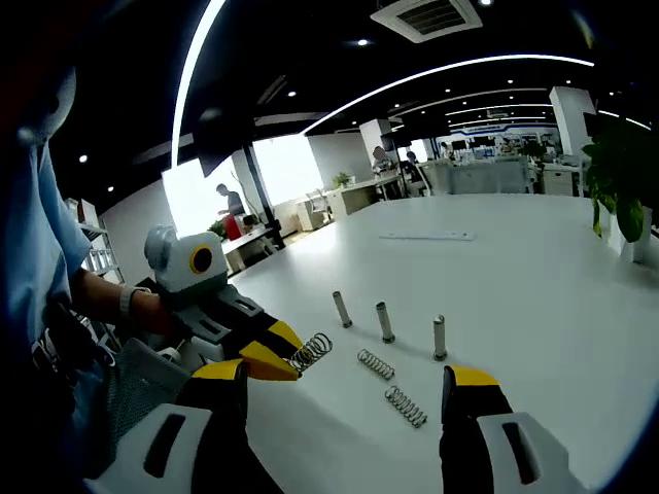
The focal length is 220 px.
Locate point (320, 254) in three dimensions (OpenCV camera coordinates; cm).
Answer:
(-5.8, -2.4, 69.5)

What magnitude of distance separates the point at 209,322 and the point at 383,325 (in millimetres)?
199

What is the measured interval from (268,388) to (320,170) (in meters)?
5.21

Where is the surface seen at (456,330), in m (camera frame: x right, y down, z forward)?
(0.151, 0.088, 0.242)

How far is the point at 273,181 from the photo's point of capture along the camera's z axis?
438.2cm

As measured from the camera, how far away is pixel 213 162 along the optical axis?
3.338 feet

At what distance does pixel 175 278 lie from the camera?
15.6 cm

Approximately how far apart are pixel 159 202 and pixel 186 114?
1.98 meters

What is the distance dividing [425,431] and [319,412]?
0.11 m

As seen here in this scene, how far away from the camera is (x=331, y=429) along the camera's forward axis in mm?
171

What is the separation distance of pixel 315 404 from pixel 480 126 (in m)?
6.47

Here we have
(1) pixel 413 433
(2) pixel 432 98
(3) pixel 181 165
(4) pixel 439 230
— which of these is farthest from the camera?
(2) pixel 432 98

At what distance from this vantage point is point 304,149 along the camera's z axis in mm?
4611

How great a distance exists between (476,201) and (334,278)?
0.71 m

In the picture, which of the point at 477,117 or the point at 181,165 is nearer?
the point at 181,165

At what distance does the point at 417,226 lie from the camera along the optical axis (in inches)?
26.39

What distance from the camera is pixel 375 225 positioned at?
2.713 feet

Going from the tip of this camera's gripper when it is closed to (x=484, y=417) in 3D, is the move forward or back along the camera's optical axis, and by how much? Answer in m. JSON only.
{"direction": "back", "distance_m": 0.078}

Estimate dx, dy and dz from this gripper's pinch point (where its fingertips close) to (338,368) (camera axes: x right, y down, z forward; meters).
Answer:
(-0.005, 0.072, 0.125)

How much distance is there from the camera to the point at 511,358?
0.543 feet

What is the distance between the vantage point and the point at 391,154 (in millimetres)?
3700

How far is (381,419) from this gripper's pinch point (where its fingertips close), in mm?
107

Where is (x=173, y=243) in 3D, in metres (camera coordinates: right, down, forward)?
(-0.150, -0.017, 0.157)

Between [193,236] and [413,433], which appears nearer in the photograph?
[413,433]

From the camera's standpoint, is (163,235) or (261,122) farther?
(261,122)

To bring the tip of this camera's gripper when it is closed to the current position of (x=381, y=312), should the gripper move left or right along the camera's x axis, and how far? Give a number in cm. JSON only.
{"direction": "right", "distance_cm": 4.7}

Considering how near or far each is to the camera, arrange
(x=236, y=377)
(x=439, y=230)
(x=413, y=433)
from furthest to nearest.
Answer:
(x=439, y=230), (x=413, y=433), (x=236, y=377)
